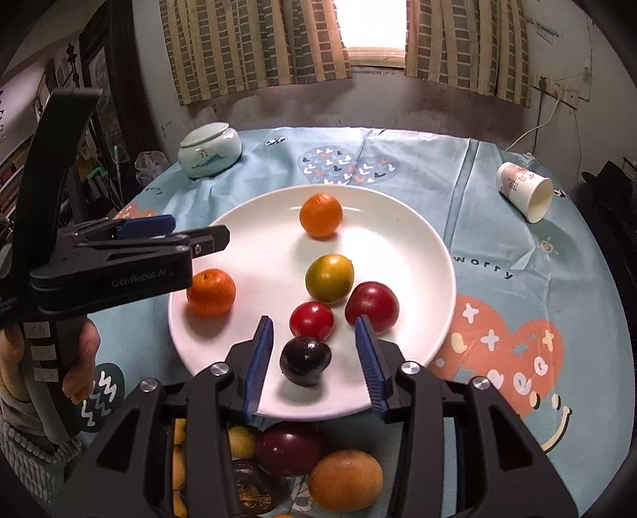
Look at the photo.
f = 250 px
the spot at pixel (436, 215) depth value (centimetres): 27
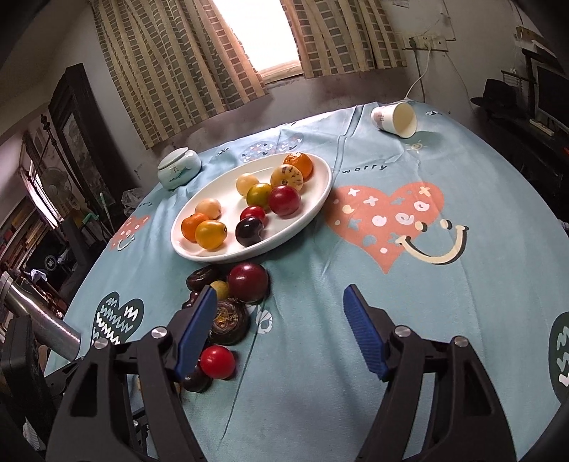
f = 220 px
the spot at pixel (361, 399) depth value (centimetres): 11
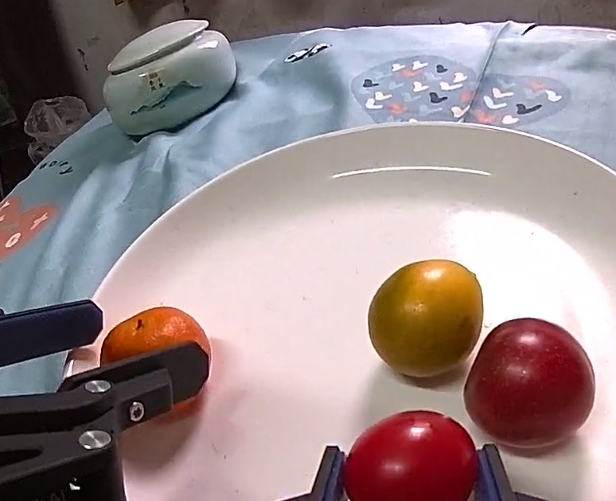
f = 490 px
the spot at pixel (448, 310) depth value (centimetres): 15
